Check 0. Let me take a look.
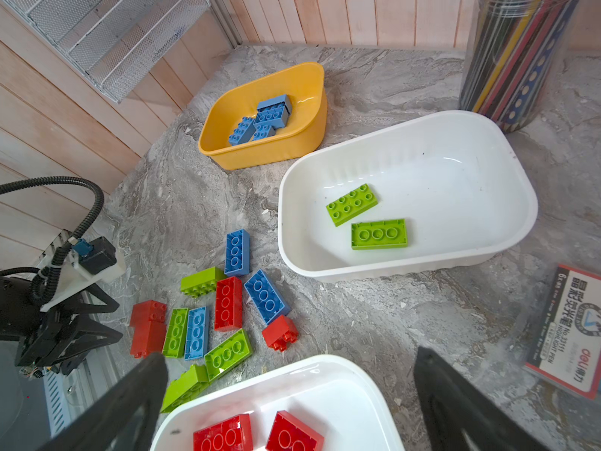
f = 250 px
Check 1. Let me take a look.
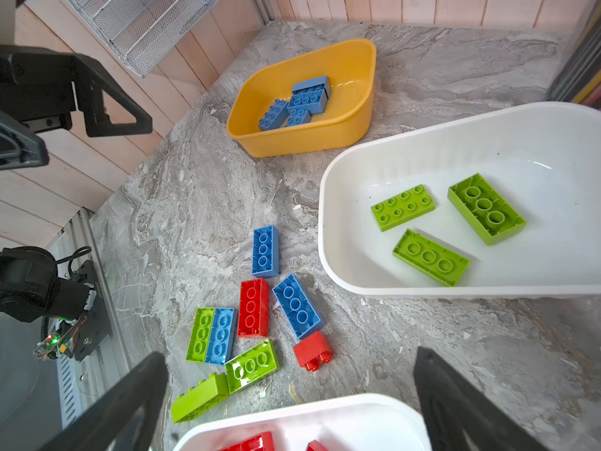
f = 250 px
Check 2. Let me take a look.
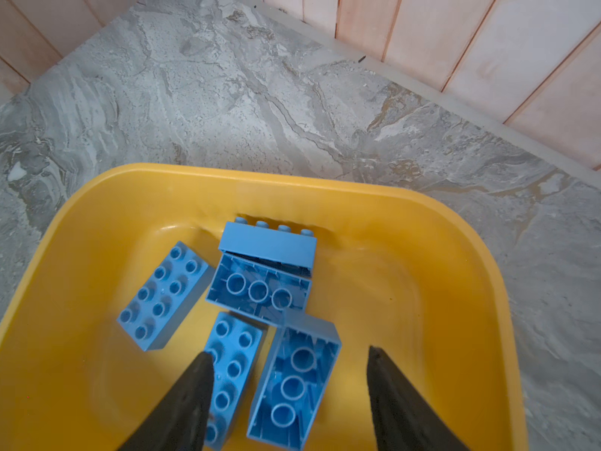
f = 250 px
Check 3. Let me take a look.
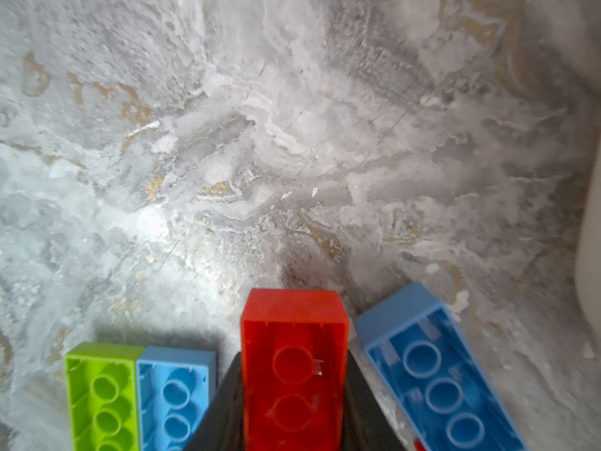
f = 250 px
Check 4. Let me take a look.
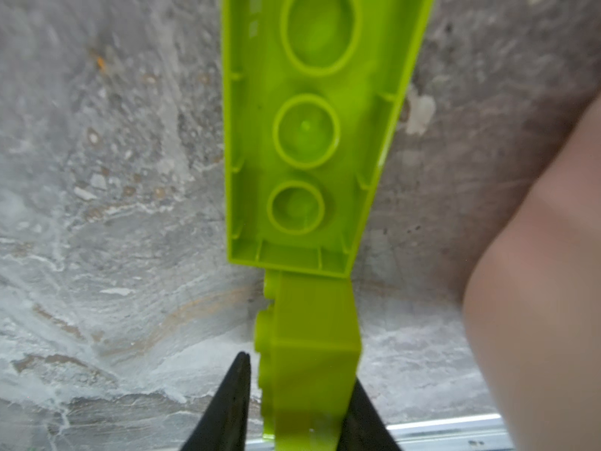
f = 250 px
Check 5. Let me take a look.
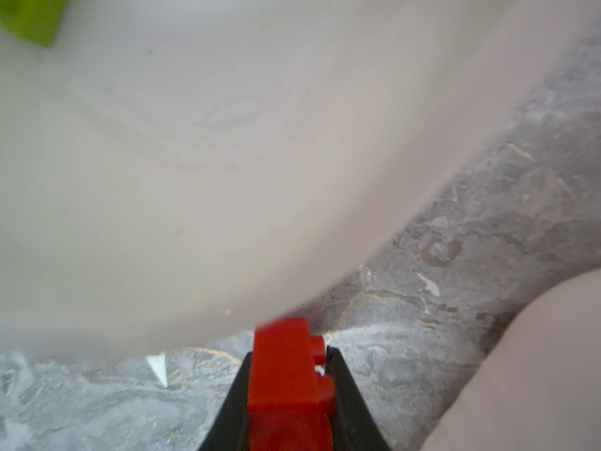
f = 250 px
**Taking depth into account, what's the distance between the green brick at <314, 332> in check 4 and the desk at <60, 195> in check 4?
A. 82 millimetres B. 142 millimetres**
A

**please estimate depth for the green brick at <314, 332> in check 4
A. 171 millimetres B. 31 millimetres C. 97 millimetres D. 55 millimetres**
D

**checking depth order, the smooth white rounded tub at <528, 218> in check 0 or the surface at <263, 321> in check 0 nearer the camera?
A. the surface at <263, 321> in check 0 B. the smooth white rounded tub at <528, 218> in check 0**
B

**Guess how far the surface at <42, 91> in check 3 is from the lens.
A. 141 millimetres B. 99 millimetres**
B

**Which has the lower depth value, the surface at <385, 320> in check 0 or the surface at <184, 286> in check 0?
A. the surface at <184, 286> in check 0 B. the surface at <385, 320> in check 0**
B

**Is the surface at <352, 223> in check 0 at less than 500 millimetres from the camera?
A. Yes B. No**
A

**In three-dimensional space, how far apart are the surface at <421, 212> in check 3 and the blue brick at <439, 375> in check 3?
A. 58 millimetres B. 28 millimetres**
A

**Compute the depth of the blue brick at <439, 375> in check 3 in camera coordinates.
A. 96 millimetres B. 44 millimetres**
A

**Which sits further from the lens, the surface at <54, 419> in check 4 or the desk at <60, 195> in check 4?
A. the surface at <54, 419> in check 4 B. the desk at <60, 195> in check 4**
A

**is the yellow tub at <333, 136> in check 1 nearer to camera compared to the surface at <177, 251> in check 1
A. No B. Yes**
B

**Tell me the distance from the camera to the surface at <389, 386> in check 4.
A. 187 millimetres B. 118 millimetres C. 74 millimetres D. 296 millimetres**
B

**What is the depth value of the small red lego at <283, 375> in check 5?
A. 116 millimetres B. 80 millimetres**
B

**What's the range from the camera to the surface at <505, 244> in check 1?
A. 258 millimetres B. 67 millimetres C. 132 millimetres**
A

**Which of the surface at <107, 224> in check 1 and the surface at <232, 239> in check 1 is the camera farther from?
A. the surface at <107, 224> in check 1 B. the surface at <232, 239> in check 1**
A

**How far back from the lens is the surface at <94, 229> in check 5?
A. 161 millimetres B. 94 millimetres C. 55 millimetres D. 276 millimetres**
B

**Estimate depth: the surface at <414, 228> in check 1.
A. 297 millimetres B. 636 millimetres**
A

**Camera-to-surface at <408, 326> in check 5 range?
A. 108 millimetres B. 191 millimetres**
A

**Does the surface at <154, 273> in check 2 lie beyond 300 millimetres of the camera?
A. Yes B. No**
B

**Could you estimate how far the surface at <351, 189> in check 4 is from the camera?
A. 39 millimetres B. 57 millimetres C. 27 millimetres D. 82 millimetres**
B

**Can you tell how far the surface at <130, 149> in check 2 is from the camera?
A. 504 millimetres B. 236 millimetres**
B

